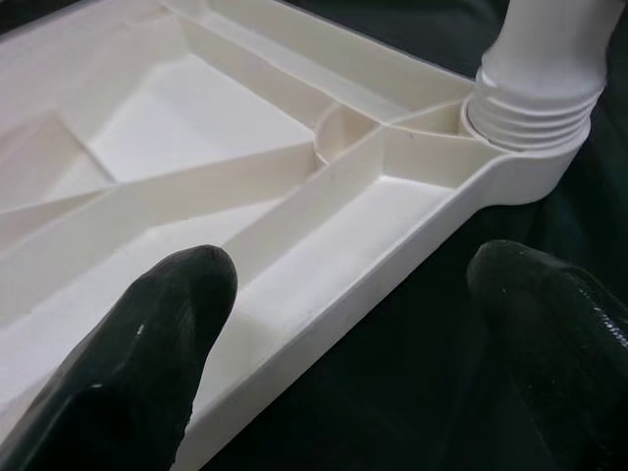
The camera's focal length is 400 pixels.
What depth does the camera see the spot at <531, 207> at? It's 7.2 in away.
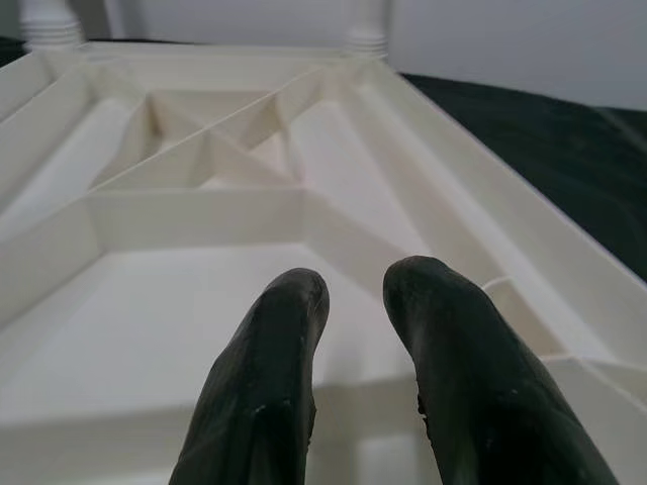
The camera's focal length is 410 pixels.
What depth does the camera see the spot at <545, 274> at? It's 7.0 in away.
